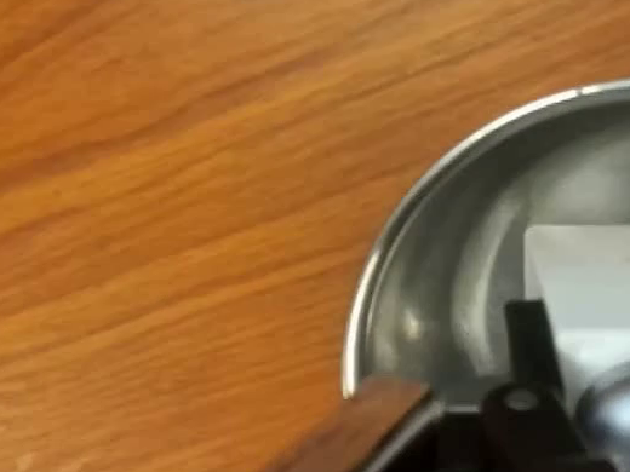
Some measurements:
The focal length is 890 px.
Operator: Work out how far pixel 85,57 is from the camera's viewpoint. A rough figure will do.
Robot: 231 millimetres
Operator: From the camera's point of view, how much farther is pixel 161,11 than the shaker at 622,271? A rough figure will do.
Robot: 61 millimetres
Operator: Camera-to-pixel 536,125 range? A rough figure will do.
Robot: 159 millimetres
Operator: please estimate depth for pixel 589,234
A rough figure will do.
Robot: 177 millimetres
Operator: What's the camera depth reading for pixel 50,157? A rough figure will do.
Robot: 242 millimetres
